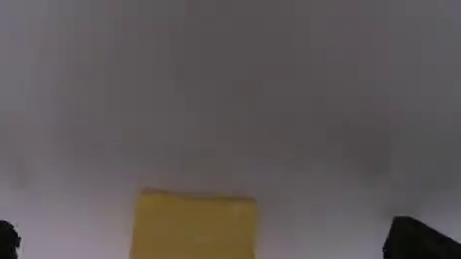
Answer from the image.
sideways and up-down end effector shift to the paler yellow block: Left: 0.3 centimetres, then down: 0.8 centimetres.
